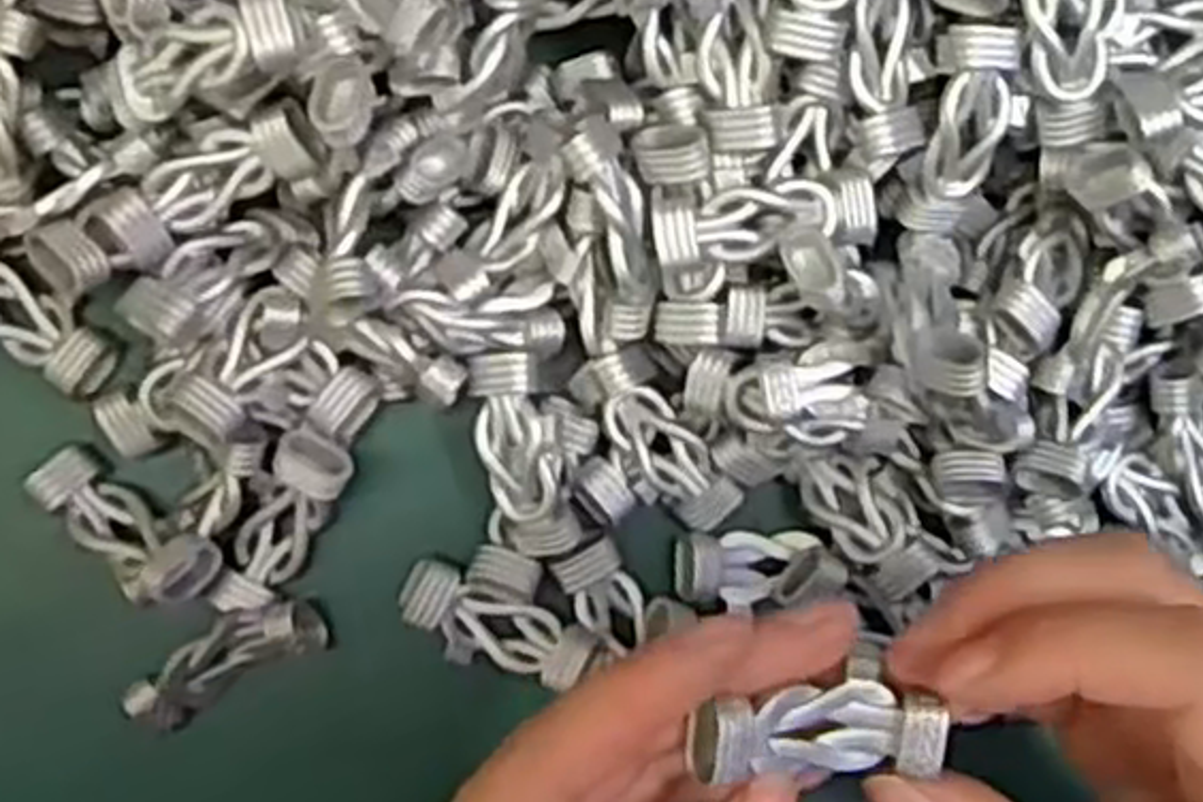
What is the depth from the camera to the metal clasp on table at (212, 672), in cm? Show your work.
Edges: (123, 714), (317, 605)
True size across the view: about 4.7 cm
Size in pixels = sqrt((317 - 123)^2 + (714 - 605)^2) = 223 px
Focal length: about 1480 px
Depth = focal length * true size / size in pixels = 1480 * 4.7 / 223 = 31.2 cm
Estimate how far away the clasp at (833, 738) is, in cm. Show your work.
Edges: (688, 735), (951, 724)
True size across the view: about 4.2 cm
Size in pixels = sqrt((951 - 688)^2 + (735 - 724)^2) = 263 px
Depth = focal length * true size / size in pixels = 1480 * 4.2 / 263 = 23.6 cm
